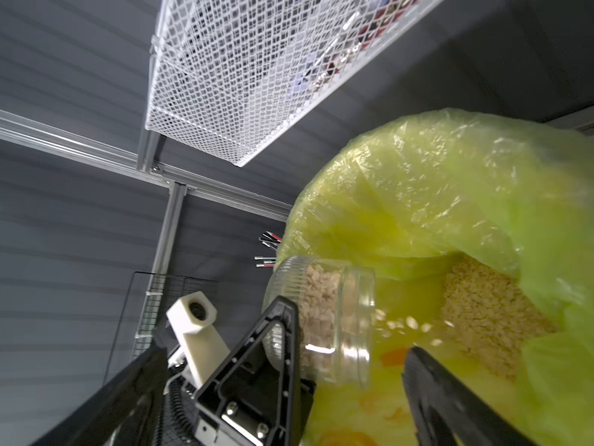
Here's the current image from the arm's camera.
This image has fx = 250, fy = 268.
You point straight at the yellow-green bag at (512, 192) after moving 11.9 cm to the right and 4.0 cm up.
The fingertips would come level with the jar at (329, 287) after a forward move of 5.9 cm.
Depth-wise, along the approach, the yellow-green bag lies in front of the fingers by 6.4 cm.
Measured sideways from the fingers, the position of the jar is 2.5 cm to the right.
